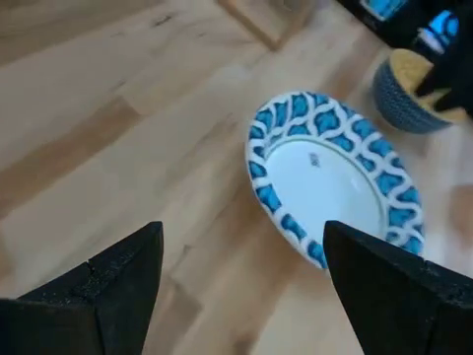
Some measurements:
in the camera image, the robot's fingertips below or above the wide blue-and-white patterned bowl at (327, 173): below
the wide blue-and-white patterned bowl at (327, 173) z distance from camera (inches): 13.2
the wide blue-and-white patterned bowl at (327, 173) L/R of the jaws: right
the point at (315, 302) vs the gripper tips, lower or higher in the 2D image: lower
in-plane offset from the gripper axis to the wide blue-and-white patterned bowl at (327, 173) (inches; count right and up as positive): [4.2, -2.0]
